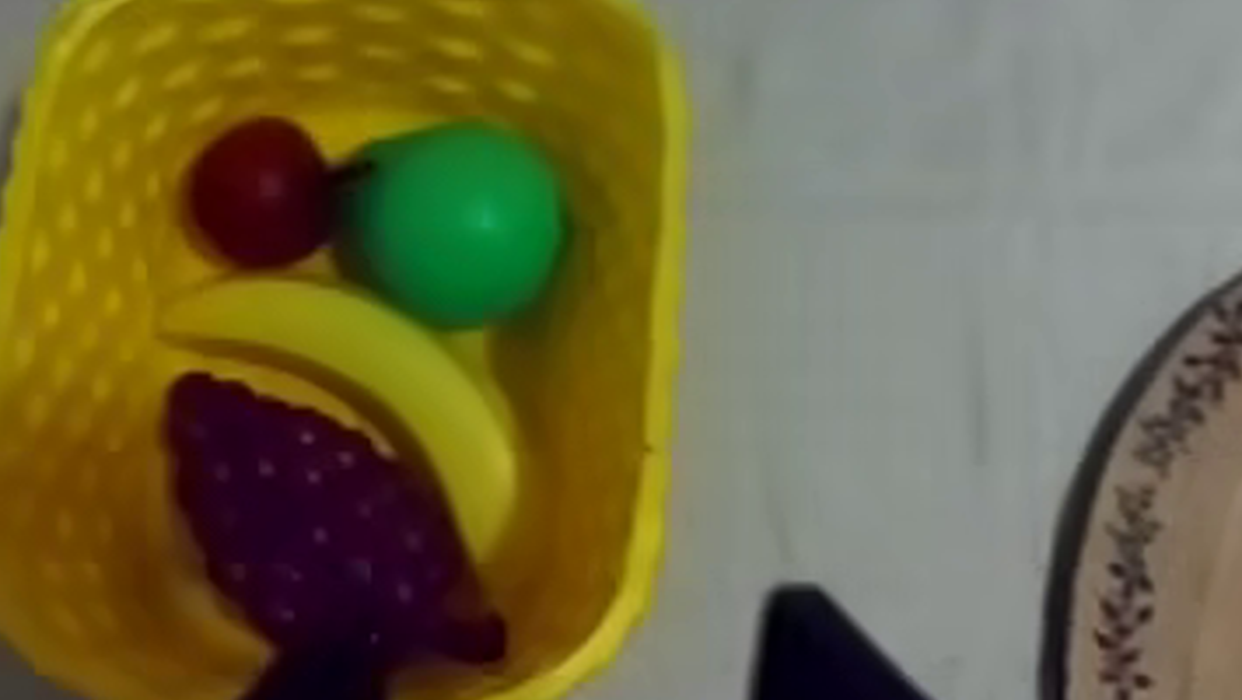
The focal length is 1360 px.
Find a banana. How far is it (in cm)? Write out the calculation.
Position in the image: (313, 323)
Edge pixels: (225, 281), (517, 493)
Size in the image = sqrt((517 - 225)^2 + (493 - 281)^2) = 361 px
True size ≈ 11.8 cm
Distance = focal length * true size / size in the image = 1360 * 11.8 / 361 = 44.5 cm
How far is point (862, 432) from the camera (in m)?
0.457
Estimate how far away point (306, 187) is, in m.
0.441
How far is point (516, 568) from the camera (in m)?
0.397
